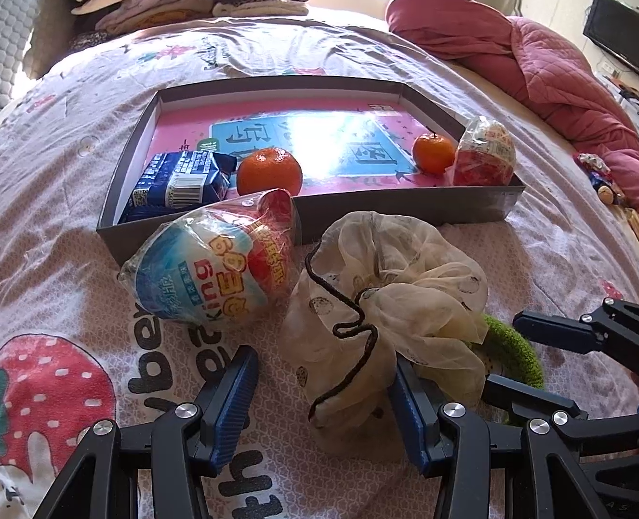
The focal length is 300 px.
Query: Compute the depth of the spot at pixel (295,399) in camera coordinates. Use centimetres. Just the number.
Result: 11.6
Query: is the big wrapped toy egg at (213,268) more distant from the lens than the spot at pixel (121,163)
Result: no
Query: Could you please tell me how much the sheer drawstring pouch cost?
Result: Sorry, the photo can't show that.
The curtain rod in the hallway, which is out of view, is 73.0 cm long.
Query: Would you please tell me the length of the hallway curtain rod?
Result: The hallway curtain rod is 73.0 cm long.
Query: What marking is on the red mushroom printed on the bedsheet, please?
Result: Small white spots.
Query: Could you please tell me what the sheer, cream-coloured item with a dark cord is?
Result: It is a drawstring pouch made of thin, see-through fabric.
